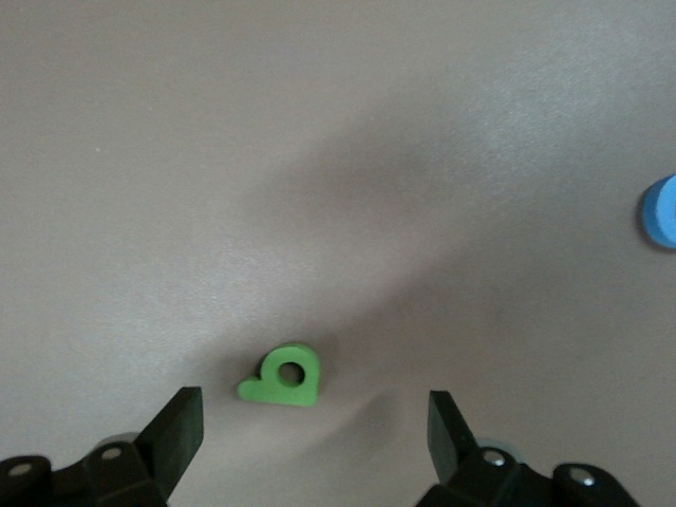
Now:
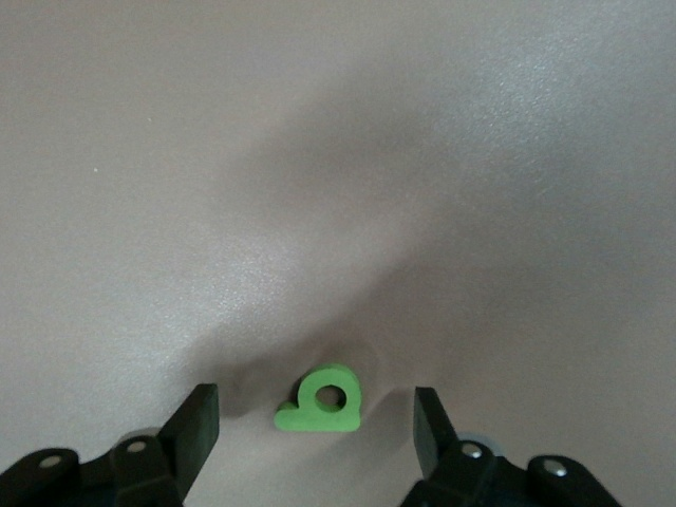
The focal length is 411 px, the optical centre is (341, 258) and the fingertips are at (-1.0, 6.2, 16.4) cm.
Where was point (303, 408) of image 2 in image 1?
[265, 381]
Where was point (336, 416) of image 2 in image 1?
[294, 391]
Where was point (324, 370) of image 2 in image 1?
[288, 347]
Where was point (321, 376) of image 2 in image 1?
[285, 353]
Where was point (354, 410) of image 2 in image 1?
[311, 387]
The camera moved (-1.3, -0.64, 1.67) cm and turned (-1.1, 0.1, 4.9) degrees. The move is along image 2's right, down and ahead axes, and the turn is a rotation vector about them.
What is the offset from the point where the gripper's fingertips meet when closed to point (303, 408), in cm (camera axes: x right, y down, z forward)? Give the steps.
Match in image 1: (265, 381)
Lens distortion: small
With the camera's turn undone = (265, 381) rotated by (1.1, -0.1, -4.9) degrees = (275, 379)
Shift in y = 379 - 408 = -29 px
Pixels from centre = 379 - 258 = 121 px
Depth = (focal length * move down - pixels from centre * move ahead) / shift = (411 * (-0.64) - 121 * 1.67) / (-29) = (-263.04 - 202.07) / (-29) = -465.11 / (-29) = 16.0 cm
Right of the camera = (x - centre x) * depth / focal length = (303 - 341) * 16.0 / 411 = -1.5 cm
Down from the camera = (y - centre y) * depth / focal length = (408 - 258) * 16.0 / 411 = 5.8 cm
From the fingertips = (right, down, depth) - fingertips = (-1.5, 5.8, 16.0) - (-1.0, 6.2, 16.4) = (-0.5, -0.4, -0.4) cm
Between the fingers? yes
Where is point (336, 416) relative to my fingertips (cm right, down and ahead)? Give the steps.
Match in image 1: (294, 391)
Lens distortion: small
With the camera's turn undone = (294, 391) rotated by (1.1, -0.1, -4.9) degrees = (305, 386)
Shift in x = 305 - 336 = -31 px
Pixels from centre = 305 - 341 = -36 px
Depth = (focal length * move right - pixels from centre * move ahead) / shift = (411 * (-1.3) - (-36) * 1.67) / (-31) = (-534.3 - (-60.12)) / (-31) = -474.18 / (-31) = 15.3 cm
Right of the camera = (x - centre x) * depth / focal length = (336 - 341) * 15.3 / 411 = -0.2 cm
Down from the camera = (y - centre y) * depth / focal length = (416 - 258) * 15.3 / 411 = 5.9 cm
From the fingertips = (right, down, depth) - fingertips = (-0.2, 5.9, 15.3) - (-1.0, 6.2, 16.4) = (0.8, -0.3, -1.1) cm
Between the fingers? yes
